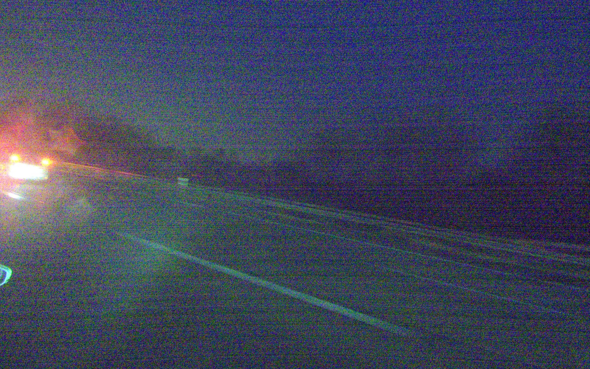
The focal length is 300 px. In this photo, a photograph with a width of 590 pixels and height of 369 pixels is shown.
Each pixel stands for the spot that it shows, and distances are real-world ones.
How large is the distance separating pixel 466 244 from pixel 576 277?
5889mm

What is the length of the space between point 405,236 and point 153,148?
37.6 meters

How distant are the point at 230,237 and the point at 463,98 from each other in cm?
774

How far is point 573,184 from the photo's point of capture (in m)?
18.2

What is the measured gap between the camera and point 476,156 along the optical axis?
70.5ft

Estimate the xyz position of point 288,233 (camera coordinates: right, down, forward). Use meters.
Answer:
(-0.28, 1.40, 10.84)

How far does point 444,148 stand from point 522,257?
9889 mm

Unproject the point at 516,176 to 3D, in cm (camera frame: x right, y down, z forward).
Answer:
(1404, -102, 1938)

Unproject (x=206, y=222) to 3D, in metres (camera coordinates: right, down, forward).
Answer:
(-3.12, 0.99, 10.59)

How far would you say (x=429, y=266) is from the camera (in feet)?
28.6

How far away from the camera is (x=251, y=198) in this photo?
20.5 metres

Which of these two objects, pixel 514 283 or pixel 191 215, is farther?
pixel 191 215

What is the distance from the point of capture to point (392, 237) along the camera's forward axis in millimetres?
14816

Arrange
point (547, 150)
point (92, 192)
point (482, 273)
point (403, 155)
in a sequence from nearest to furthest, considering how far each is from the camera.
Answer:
point (482, 273), point (92, 192), point (403, 155), point (547, 150)

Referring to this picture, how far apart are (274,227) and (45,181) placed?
11.2 metres

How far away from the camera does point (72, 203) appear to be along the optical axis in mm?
10069

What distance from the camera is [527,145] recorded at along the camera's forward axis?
22.6 metres

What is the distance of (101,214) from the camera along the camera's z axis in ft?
29.8

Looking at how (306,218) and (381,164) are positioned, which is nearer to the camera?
(306,218)

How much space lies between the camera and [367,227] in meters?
16.4

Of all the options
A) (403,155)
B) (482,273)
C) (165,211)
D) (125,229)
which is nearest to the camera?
(125,229)

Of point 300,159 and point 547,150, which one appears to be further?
point 300,159

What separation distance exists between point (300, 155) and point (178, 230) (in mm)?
20686
